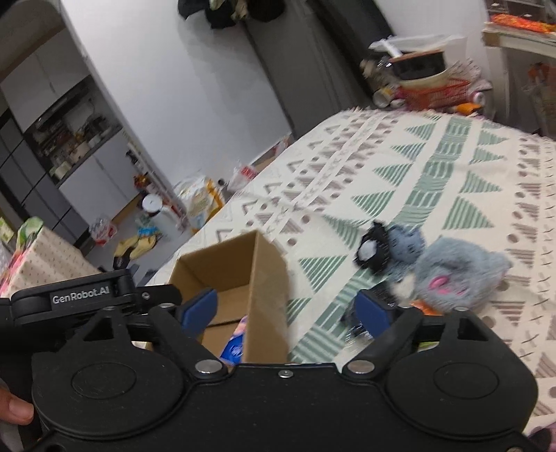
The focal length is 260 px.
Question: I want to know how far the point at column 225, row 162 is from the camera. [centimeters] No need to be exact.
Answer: ~152 cm

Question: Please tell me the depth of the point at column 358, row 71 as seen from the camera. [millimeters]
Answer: ~719 mm

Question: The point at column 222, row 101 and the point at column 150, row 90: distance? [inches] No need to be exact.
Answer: ~17 in

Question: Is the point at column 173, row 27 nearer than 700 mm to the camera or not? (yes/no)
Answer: No

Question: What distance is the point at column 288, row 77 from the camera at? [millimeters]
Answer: ~1408 mm

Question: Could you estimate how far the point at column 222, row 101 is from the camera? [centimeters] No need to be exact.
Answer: ~138 cm

